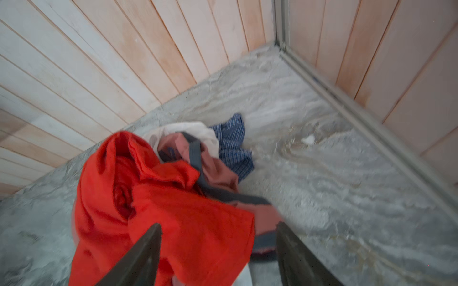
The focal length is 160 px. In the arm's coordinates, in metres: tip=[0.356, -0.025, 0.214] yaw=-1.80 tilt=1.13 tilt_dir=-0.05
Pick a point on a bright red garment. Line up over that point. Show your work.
Bright red garment: pixel (153, 198)
Where the gripper would land: (253, 247)
Gap right in the image ≈ -0.090 m
Gap up in the image ≈ 0.042 m
Image right, in the arm's axes = (cos(yaw), sin(yaw)) = (cos(-1.80), sin(-1.80)) = (-0.227, -0.974)
Image up, in the arm's axes = (-sin(yaw), cos(yaw)) = (0.974, -0.227)
Move = gap right × image right + gap up × image up = -0.090 × (-0.227, -0.974) + 0.042 × (0.974, -0.227) = (0.061, 0.078) m
New position = tip + move = (0.356, -0.025) + (0.061, 0.078) = (0.417, 0.053) m
Distance to move = √(0.061² + 0.078²) = 0.099 m
Lined up before the move (within 0.02 m)? 0.099 ≥ 0.02, so no
